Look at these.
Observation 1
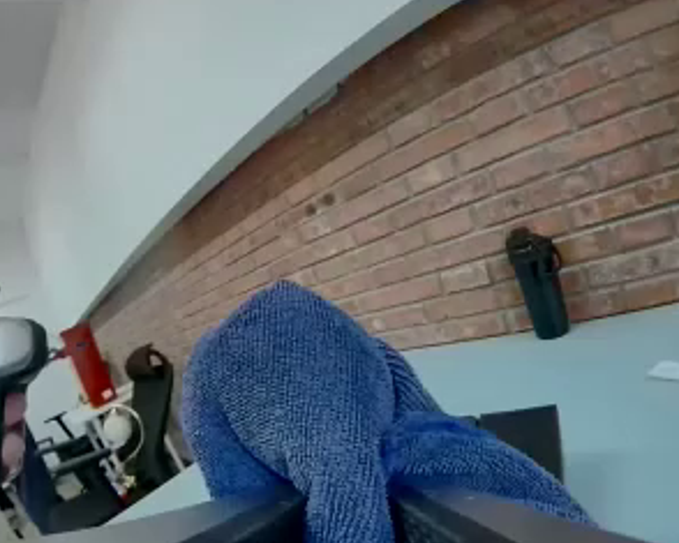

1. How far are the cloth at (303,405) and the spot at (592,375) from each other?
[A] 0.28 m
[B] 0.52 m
B
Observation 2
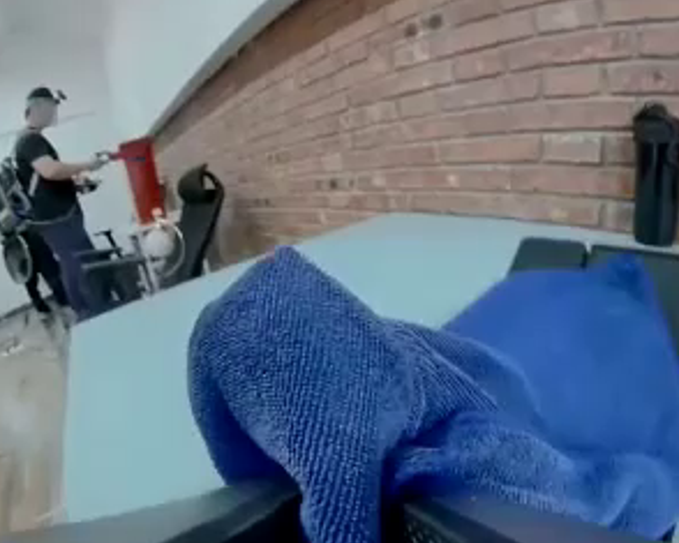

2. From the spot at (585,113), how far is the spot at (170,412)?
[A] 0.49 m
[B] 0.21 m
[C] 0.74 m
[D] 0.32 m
C
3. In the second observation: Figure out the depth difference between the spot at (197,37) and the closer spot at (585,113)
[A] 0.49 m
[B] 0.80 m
B
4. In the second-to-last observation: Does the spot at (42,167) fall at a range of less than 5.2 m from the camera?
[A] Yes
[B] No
A
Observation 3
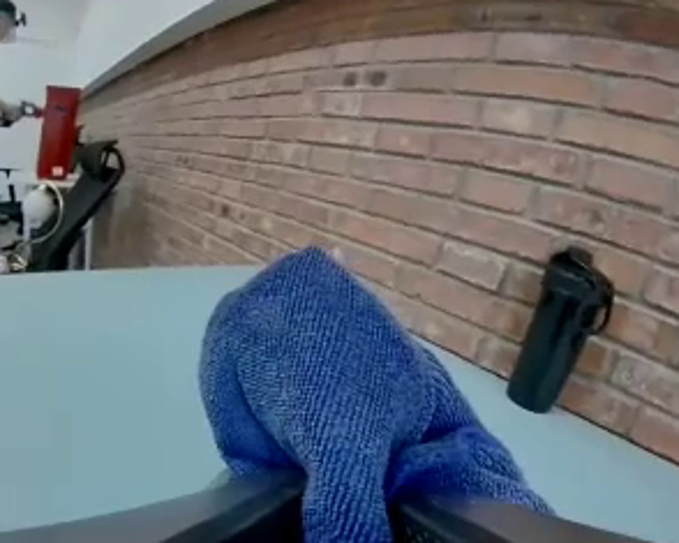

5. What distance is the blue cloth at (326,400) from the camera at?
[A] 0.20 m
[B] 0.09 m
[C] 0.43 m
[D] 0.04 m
B
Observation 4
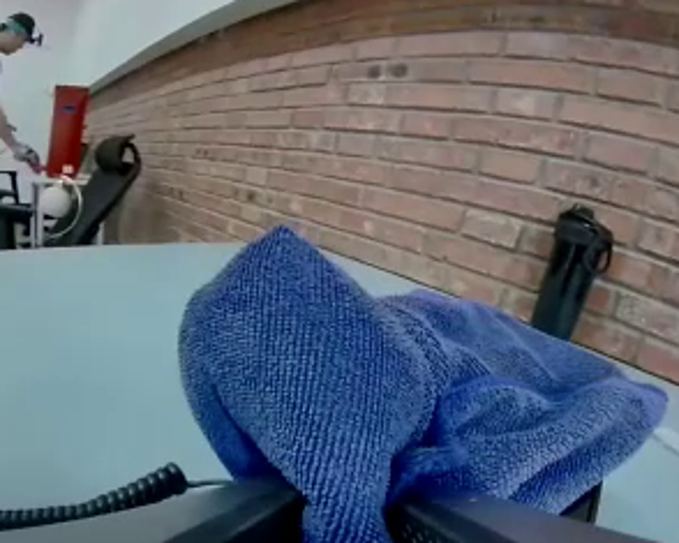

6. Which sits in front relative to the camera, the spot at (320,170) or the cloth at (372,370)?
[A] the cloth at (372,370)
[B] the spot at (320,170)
A
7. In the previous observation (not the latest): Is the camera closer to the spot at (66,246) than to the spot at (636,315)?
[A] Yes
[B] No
B
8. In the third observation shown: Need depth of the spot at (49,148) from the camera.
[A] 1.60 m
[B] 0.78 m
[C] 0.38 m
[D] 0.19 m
A
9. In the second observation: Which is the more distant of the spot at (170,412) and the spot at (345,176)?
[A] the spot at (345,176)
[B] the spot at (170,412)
A
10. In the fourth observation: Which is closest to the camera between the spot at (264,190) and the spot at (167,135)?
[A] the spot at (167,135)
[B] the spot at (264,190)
B
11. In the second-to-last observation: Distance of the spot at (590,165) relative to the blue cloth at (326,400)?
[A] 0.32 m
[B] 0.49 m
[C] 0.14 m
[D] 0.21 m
B
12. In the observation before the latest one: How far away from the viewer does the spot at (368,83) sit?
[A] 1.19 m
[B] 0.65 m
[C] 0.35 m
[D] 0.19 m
B
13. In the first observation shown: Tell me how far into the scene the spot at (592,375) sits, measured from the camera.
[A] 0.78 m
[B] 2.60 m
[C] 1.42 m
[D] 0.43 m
D
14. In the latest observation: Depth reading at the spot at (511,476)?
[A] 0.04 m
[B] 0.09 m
B
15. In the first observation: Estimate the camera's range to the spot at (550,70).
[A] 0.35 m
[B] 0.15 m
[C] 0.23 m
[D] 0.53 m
D
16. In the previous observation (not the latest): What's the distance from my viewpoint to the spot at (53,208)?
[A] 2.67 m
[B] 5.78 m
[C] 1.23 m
C
